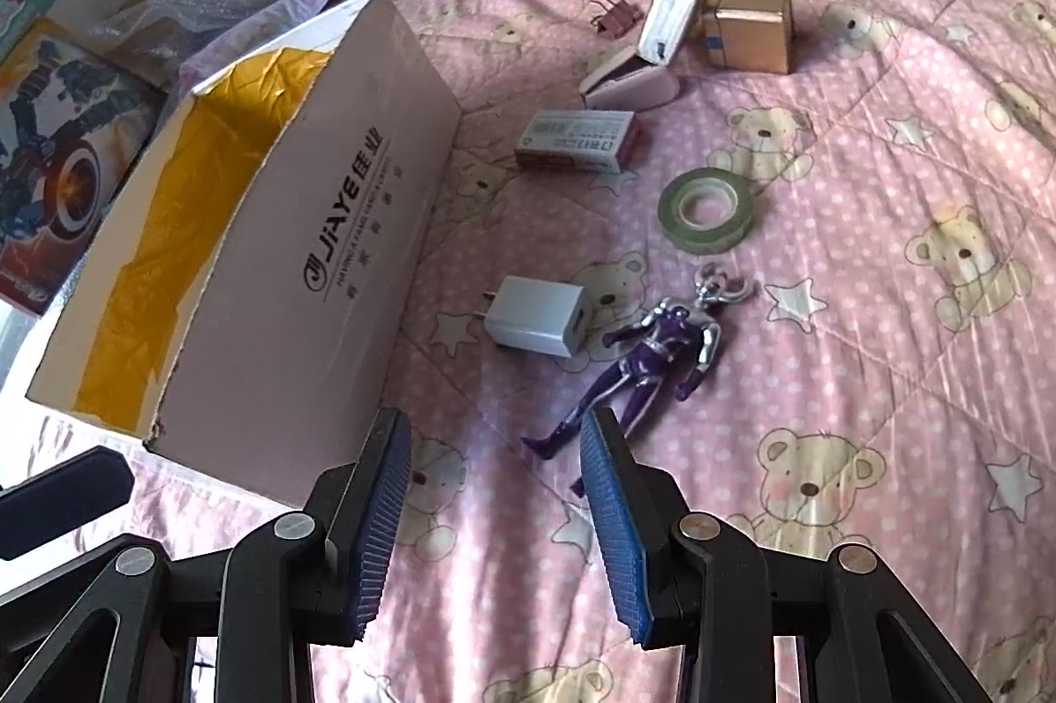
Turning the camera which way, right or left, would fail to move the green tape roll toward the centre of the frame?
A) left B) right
A
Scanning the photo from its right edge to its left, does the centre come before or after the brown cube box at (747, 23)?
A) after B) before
A
